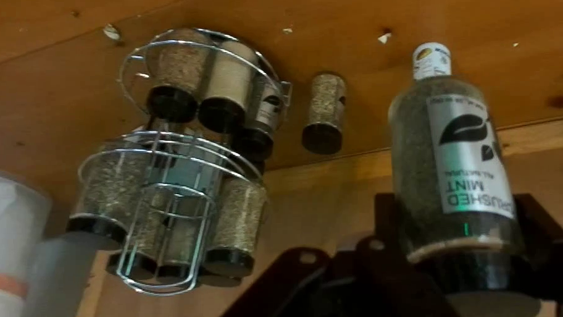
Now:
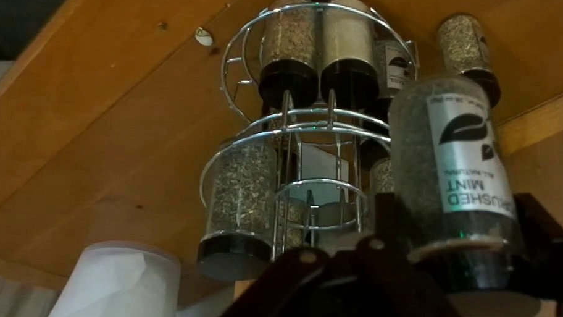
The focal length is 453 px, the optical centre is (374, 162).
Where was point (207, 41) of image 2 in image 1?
[114, 36]
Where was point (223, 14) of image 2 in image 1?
[133, 20]
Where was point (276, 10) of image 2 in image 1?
[174, 41]
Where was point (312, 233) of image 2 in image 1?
[171, 218]
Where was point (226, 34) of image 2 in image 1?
[132, 35]
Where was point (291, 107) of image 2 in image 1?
[166, 130]
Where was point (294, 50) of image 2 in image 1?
[181, 80]
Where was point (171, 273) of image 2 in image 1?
[42, 207]
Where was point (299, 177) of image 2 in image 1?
[163, 180]
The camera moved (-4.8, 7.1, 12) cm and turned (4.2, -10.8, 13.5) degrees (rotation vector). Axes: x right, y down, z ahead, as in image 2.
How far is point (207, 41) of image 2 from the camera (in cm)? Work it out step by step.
Match in image 1: (114, 36)
Lens distortion: small
Corrected for the turn = (114, 36) rotated by (-4.2, 10.8, -13.5) degrees = (204, 128)
Shift in y = 128 - 41 = 87 px
Pixels from centre = 128 - 162 = -34 px
Depth = (focal length · move down - pixels from centre · move ahead) / shift = (453 · 7.1 - (-34) · 12) / 87 = (3216.3 - (-408)) / 87 = 3624.3 / 87 = 41.7 cm
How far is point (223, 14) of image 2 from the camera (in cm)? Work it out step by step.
Match in image 1: (133, 20)
Lens distortion: small
Corrected for the turn = (133, 20) rotated by (-4.2, 10.8, -13.5) degrees = (216, 110)
Shift in y = 110 - 14 = 96 px
Pixels from centre = 110 - 162 = -52 px
Depth = (focal length · move down - pixels from centre · move ahead) / shift = (453 · 7.1 - (-52) · 12) / 96 = (3216.3 - (-624)) / 96 = 3840.3 / 96 = 40.0 cm
